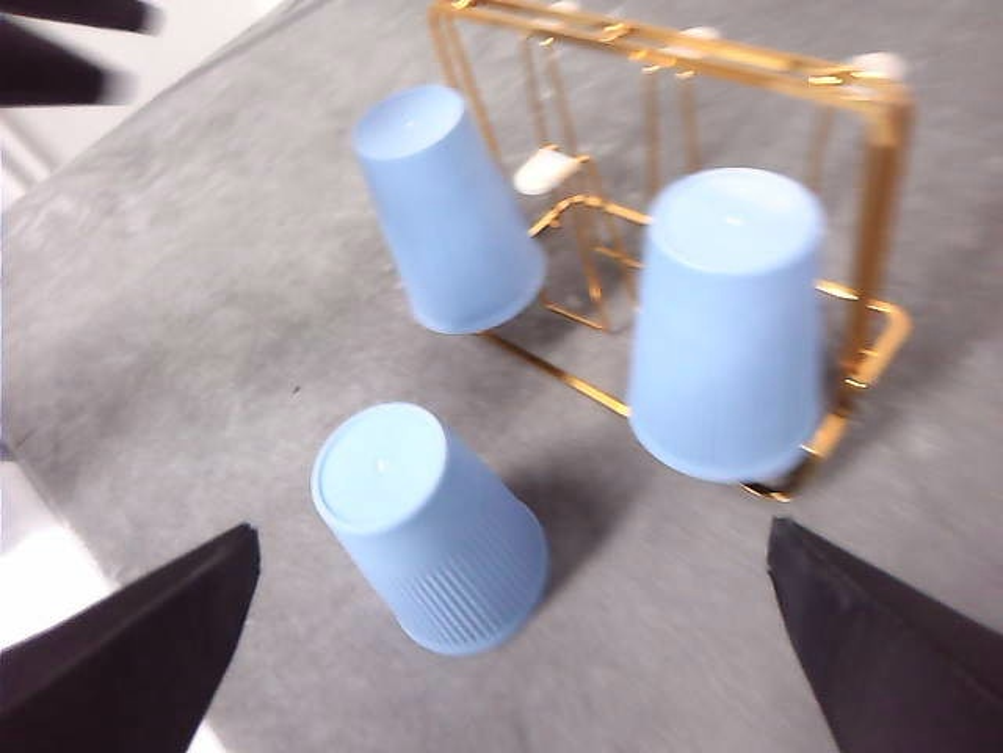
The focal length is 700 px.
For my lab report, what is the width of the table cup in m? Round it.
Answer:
It measures about 0.07 meters.
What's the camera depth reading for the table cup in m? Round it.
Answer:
0.26 meters from the camera.
